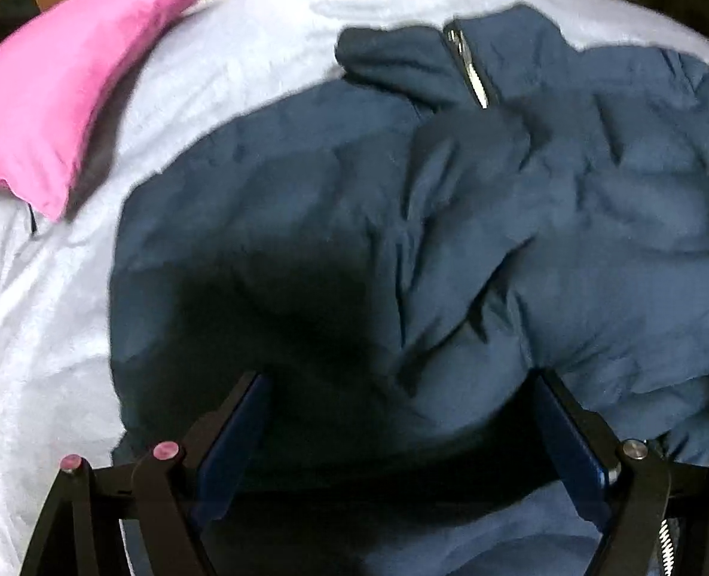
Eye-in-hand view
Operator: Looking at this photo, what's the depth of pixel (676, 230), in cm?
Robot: 9.0 cm
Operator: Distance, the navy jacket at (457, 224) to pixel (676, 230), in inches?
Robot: 3.2 in
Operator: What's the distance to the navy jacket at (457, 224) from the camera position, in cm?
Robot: 11.7 cm
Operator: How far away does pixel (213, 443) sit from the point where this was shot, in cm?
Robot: 7.6 cm
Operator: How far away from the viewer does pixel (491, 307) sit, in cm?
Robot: 10.5 cm
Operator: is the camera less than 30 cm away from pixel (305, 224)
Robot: yes
